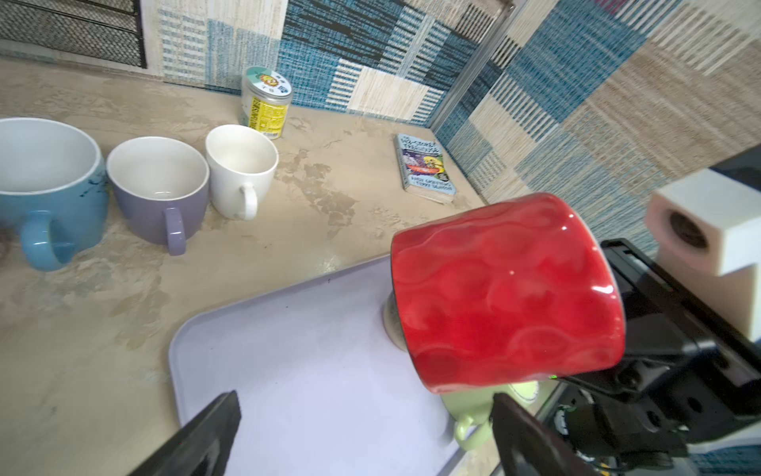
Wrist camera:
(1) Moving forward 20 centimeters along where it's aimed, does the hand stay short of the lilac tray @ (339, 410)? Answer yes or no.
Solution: no
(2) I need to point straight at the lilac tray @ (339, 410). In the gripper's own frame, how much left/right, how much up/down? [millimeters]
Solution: left by 27 millimeters and down by 224 millimeters
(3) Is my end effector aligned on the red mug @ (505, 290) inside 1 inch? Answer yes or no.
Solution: no
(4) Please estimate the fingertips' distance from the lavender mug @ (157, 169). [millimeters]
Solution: 360 millimeters
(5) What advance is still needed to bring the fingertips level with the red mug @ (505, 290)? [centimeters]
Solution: 2.7 centimeters
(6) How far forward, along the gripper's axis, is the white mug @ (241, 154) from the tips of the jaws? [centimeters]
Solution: 31.4 centimeters
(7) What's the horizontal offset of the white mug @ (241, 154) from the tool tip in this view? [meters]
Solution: left by 0.166 meters
